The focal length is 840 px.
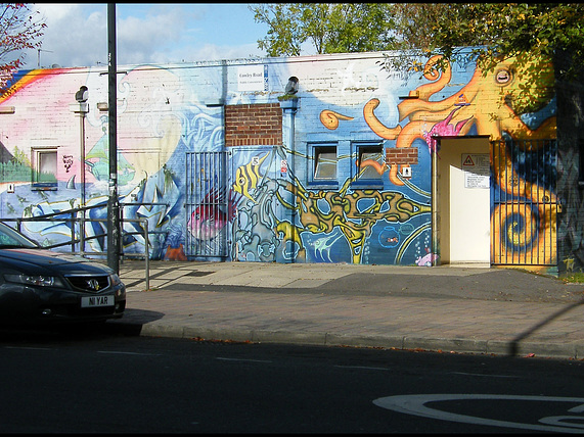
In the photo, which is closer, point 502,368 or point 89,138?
point 502,368

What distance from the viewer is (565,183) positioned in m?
17.0

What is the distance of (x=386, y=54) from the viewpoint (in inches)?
696

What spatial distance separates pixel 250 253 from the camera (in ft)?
62.2

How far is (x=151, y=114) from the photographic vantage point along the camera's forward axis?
19.7 metres

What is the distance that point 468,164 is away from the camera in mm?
18223

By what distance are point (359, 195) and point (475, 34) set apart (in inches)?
171

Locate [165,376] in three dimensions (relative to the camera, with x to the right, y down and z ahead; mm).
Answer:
(-1236, 1540, 8207)

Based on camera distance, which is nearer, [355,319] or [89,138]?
[355,319]

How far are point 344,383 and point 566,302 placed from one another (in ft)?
22.3

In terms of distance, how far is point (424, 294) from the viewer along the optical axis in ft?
47.2

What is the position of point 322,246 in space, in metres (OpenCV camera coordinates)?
(0.67, 0.61, 18.36)

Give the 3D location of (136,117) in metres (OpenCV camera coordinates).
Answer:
(-3.66, -2.37, 19.85)

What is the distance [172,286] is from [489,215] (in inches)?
269

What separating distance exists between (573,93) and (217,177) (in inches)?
312

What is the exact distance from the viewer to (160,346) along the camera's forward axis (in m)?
10.5

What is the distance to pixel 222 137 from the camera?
1911cm

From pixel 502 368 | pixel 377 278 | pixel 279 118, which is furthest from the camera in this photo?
pixel 279 118

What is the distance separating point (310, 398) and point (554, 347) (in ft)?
12.4

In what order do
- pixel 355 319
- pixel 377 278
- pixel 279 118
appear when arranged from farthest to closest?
pixel 279 118 → pixel 377 278 → pixel 355 319

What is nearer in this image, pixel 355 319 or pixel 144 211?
pixel 355 319

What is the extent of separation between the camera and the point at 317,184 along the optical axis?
726 inches

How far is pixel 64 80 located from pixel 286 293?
8935 millimetres
